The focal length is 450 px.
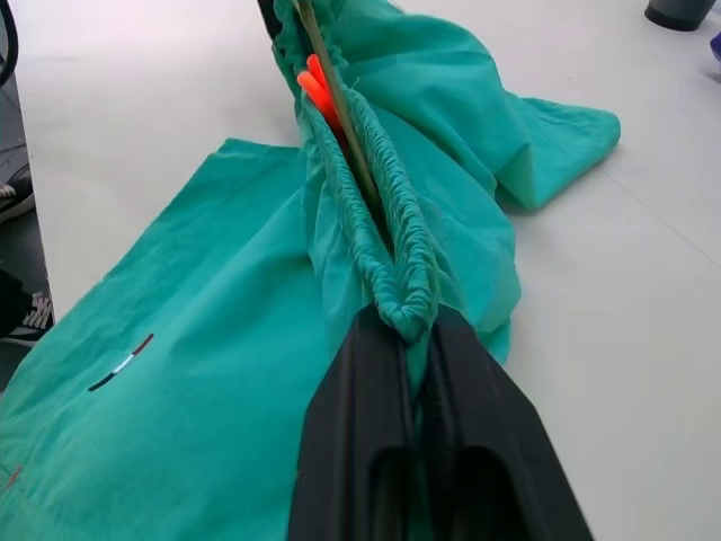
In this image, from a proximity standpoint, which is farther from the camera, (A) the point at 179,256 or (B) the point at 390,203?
(A) the point at 179,256

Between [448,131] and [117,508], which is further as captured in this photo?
[448,131]

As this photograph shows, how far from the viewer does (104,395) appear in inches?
6.99

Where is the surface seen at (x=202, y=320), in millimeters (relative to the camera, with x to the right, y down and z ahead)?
(-63, 20, 185)

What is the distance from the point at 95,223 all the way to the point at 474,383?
0.284m

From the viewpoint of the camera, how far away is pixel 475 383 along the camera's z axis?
6.6 centimetres

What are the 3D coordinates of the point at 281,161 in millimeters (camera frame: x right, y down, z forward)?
(-43, -65, 261)

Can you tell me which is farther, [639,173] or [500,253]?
[639,173]

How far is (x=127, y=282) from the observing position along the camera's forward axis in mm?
221

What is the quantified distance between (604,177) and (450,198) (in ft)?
0.547

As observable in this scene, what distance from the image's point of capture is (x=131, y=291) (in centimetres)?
21.8

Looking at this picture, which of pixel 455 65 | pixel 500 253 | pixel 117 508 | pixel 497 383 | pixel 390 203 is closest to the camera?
pixel 497 383

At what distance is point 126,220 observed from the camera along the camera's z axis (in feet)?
0.925

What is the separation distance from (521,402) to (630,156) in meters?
0.338

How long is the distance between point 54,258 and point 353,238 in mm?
240

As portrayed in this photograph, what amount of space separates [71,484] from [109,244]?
0.157 meters

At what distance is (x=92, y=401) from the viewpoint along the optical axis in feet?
0.586

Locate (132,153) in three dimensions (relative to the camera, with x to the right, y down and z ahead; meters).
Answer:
(-0.158, -0.084, 0.316)

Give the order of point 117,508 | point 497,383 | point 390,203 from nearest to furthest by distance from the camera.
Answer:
point 497,383 → point 390,203 → point 117,508

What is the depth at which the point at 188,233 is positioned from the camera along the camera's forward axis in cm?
23.8

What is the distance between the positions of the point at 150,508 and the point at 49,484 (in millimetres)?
41

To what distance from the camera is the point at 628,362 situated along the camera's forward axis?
23.1cm

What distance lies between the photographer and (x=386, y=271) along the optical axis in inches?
3.31
